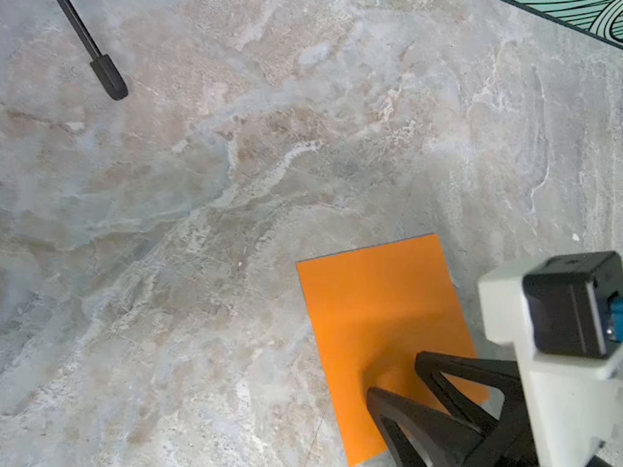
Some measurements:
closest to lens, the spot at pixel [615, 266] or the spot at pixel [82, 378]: The spot at pixel [615, 266]
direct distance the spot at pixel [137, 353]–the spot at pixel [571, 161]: 0.43 meters
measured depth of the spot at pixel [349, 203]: 0.30 meters
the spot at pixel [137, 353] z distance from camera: 0.22 meters
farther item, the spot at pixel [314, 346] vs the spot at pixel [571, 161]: The spot at pixel [571, 161]
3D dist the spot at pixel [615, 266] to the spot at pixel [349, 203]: 0.17 meters
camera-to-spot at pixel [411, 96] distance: 0.35 meters
